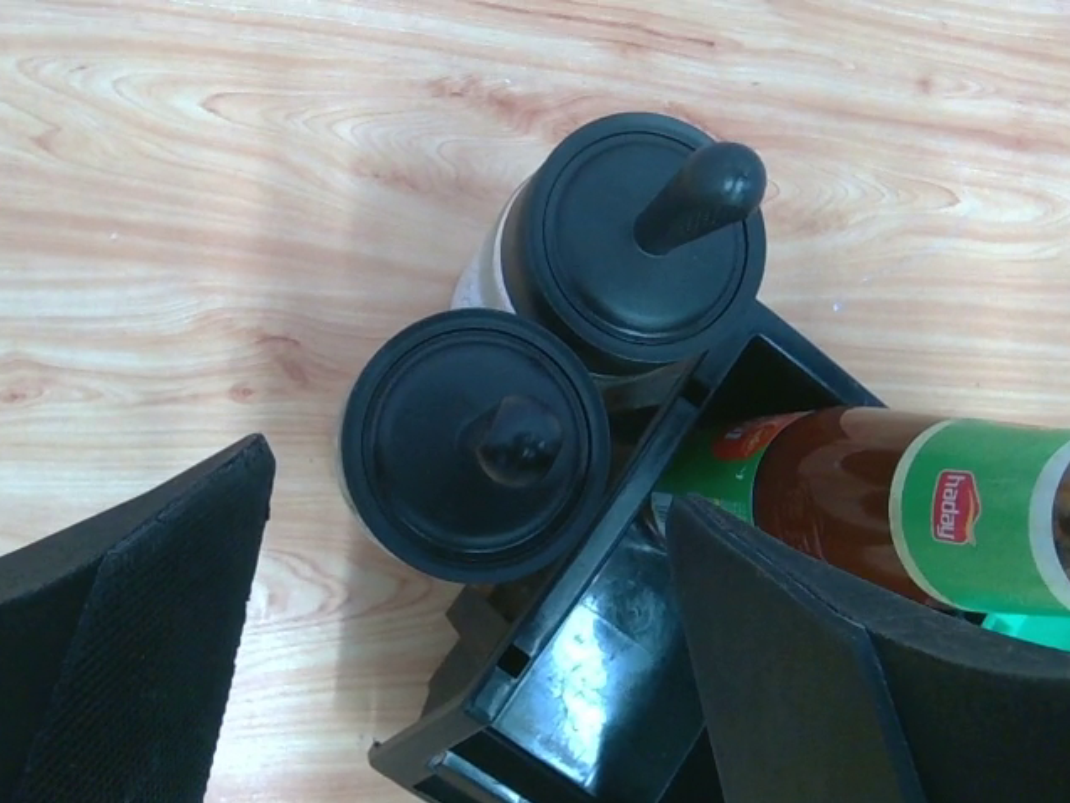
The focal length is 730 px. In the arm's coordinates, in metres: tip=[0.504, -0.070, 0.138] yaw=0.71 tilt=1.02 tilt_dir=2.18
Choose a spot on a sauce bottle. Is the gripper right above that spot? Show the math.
Sauce bottle: at (990, 516)
Where the gripper would land: (461, 501)
Gap right in the image: about 0.095 m
Gap up in the image: about -0.001 m
Image right, in the arm's axes = (cos(yaw), sin(yaw)) = (cos(0.71), sin(0.71)) = (0.758, 0.652)
Image up, in the arm's axes = (-sin(yaw), cos(yaw)) = (-0.652, 0.758)
Move = gap right * image right + gap up * image up = 0.095 * (0.758, 0.652) + (-0.001) * (-0.652, 0.758) = (0.073, 0.061) m
Goal = tip + move = (0.504, -0.070) + (0.073, 0.061) = (0.577, -0.009) m
Length of the move = sqrt(0.073^2 + 0.061^2) = 0.095 m
Lined up (within 0.02 m)? 0.095 >= 0.02, so no
